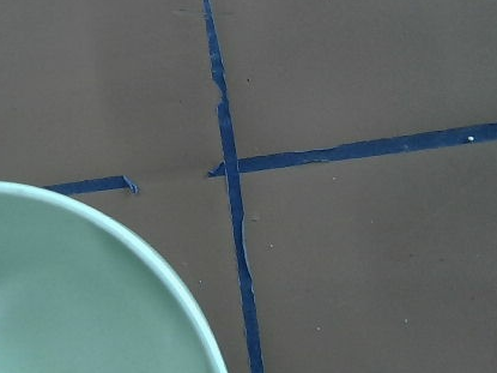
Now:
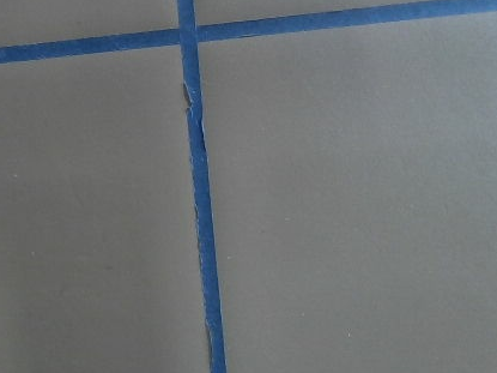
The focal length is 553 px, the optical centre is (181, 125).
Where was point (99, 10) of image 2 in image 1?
out of view
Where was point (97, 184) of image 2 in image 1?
out of view
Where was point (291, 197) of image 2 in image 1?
out of view
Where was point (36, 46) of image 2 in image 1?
out of view
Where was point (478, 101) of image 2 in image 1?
out of view
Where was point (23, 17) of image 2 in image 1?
out of view
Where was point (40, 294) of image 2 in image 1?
out of view
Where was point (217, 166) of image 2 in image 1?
out of view
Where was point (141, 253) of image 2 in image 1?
out of view
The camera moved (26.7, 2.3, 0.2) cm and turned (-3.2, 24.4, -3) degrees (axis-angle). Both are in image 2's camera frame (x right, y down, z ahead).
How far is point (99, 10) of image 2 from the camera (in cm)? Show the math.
Match in image 1: out of view, so can't triangulate
Depth by eye ≈ 34.5 cm
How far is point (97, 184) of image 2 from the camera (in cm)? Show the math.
Match in image 1: out of view, so can't triangulate
Depth by eye ≈ 34.7 cm
